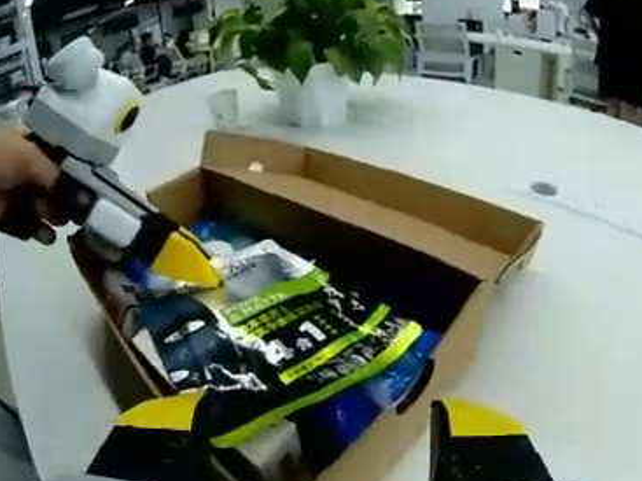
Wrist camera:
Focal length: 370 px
Q1. Depth reading at the spot at pixel [188, 48] in cm?
A1. 468.7 cm

Q2. Which one is closer up, the spot at pixel [7, 320] or the spot at pixel [174, 60]?
A2. the spot at pixel [7, 320]

Q3. Estimate how far from the lens the spot at pixel [378, 359] is. Measure in cm.
A3. 17.9 cm

Q4. Camera-to-spot at pixel [551, 170] range in cm?
A4. 47.7 cm

Q5. Is it the spot at pixel [149, 60] or the spot at pixel [189, 347] that's farther from the camera?
A5. the spot at pixel [149, 60]

Q6. Roughly how far is the spot at pixel [174, 60] from the spot at pixel [149, 60] in the actual scene in cm?
A6. 57.0 cm

